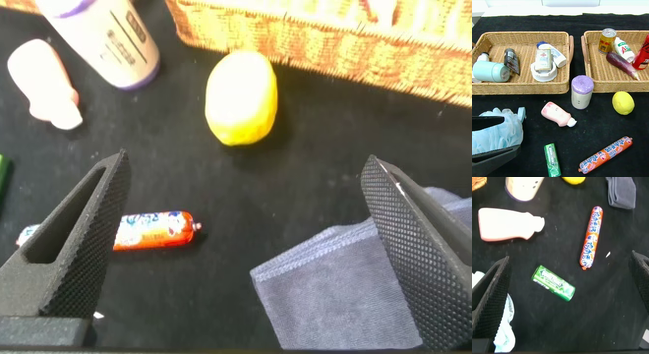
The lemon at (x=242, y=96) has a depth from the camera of 25.1 centimeters.
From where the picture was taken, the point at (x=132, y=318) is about 26.5 centimeters away.
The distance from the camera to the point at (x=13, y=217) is 31.4 centimeters.
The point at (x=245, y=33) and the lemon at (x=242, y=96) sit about 7.4 centimeters from each other.
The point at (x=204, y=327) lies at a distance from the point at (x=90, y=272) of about 19.1 centimeters.
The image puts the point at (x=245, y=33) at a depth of 28.7 centimeters.
